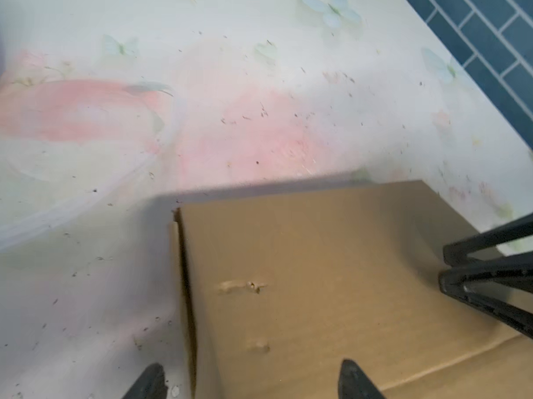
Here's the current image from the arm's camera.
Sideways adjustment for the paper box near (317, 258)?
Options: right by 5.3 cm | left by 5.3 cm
right by 5.3 cm

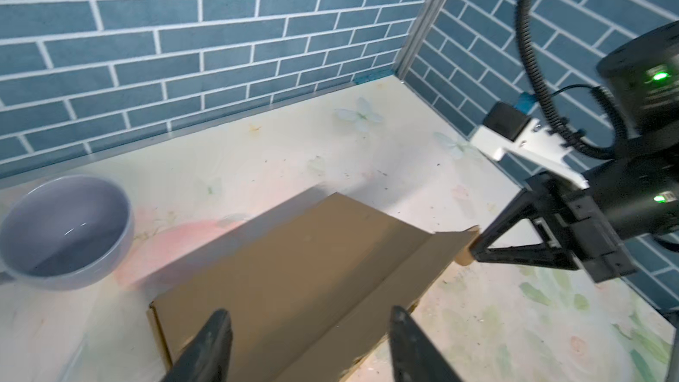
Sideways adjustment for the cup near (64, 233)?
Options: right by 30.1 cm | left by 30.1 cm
left by 30.1 cm

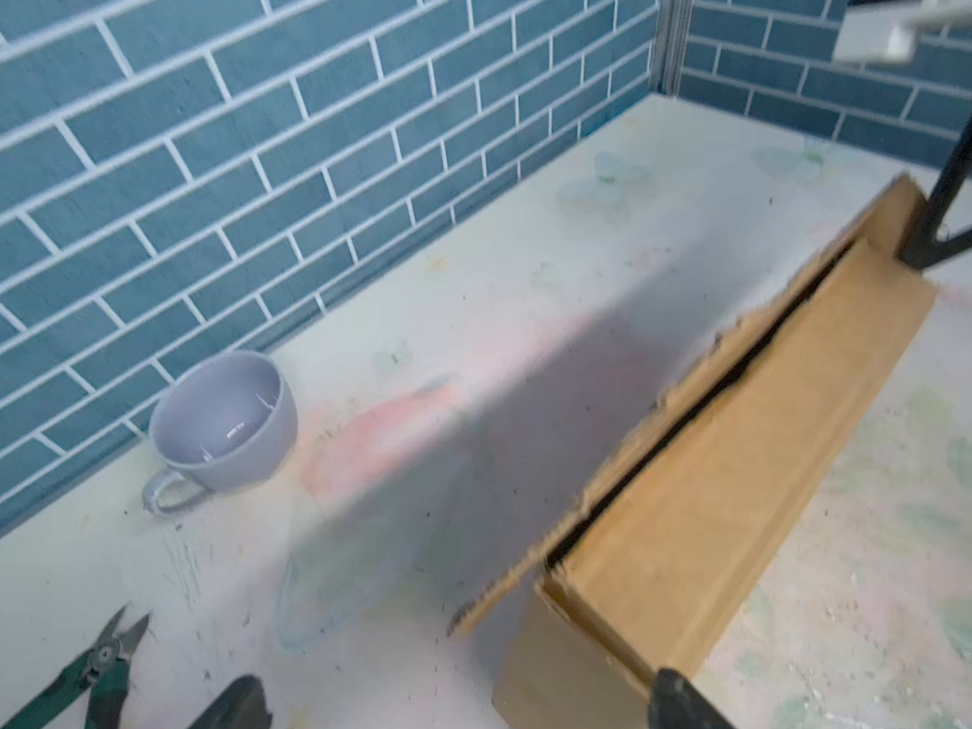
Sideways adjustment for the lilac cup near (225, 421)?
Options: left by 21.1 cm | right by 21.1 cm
left by 21.1 cm

